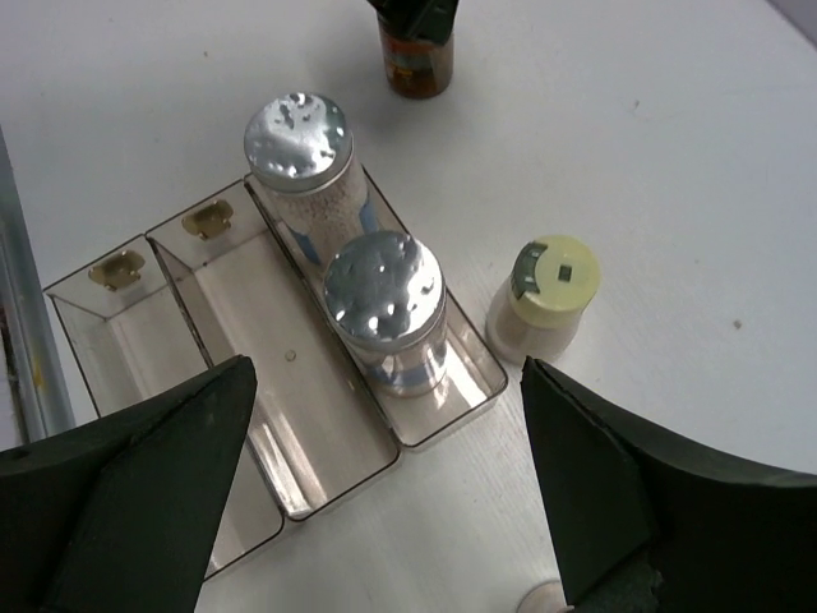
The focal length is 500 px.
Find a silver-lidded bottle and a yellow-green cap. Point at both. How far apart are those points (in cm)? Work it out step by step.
Silver-lidded bottle: at (384, 284), depth ≈ 23.3 cm
Yellow-green cap: at (557, 275), depth ≈ 27.7 cm
Offset in the image plane ≈ 9.4 cm
Depth offset = 27.7 - 23.3 = 4.4 cm
Total distance = sqrt(offset in the image plane^2 + depth offset^2) = sqrt(9.4^2 + 4.4^2) = 10.4 cm
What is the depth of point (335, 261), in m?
0.239
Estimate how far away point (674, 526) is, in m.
0.067
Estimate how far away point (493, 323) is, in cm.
35.4
